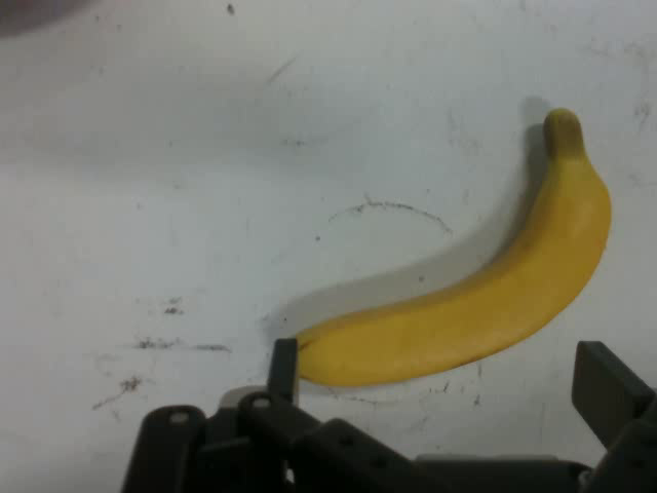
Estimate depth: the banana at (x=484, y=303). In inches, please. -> Close to 12.2 inches.
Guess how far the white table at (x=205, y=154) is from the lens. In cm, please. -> It's 32.5 centimetres away.
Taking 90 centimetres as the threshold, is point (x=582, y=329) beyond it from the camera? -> no
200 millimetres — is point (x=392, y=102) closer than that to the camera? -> no
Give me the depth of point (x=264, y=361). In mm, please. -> Roughly 336 millimetres from the viewpoint.
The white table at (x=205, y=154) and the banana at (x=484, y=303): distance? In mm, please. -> Estimated: 162 millimetres.
